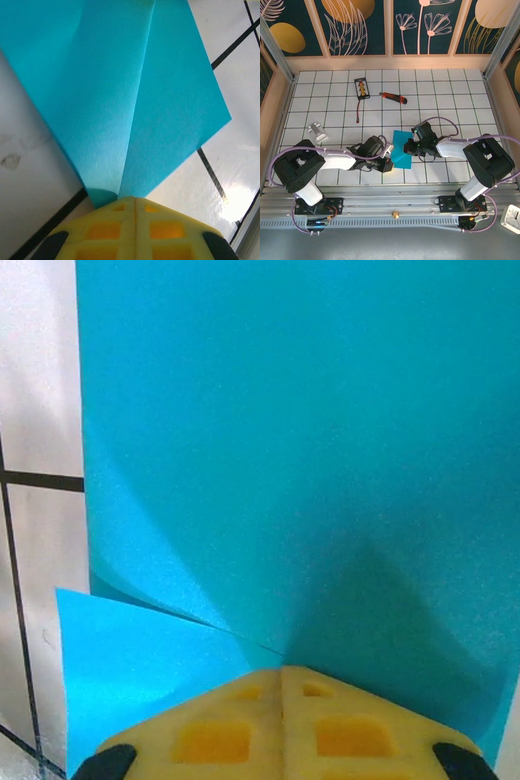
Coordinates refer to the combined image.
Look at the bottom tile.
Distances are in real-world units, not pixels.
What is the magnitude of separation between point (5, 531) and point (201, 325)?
0.345 ft

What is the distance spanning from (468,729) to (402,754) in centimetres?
2.0

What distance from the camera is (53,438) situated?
12.9 centimetres

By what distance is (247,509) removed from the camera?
92 mm

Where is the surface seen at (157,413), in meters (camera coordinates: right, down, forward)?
(-0.022, -0.023, 0.102)

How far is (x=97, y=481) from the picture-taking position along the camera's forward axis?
0.390ft

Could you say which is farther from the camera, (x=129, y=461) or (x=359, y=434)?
(x=129, y=461)

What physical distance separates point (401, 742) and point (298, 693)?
0.064 ft

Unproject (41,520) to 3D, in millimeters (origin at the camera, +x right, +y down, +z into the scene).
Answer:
(-64, 0, 141)

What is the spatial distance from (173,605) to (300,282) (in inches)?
2.83

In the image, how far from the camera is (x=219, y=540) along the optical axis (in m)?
0.10

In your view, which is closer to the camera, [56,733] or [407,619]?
[407,619]

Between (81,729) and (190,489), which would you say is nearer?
(190,489)

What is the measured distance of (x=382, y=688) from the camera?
0.266 ft

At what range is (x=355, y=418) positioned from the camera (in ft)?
0.25

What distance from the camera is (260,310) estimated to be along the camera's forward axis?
0.270ft

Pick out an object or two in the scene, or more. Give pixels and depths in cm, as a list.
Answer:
- sheet [345, 427]: 7.7 cm

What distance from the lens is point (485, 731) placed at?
7.2 cm
